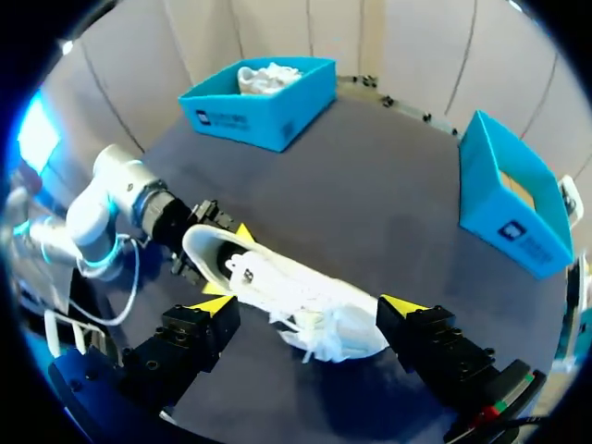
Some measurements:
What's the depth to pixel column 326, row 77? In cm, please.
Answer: 40.5 cm
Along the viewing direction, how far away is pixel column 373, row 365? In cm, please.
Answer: 22.3 cm
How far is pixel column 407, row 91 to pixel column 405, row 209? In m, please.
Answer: 2.022 m
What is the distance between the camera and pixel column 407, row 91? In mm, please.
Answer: 1495 mm
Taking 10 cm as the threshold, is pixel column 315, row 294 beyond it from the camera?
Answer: yes
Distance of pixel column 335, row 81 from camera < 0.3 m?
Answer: no
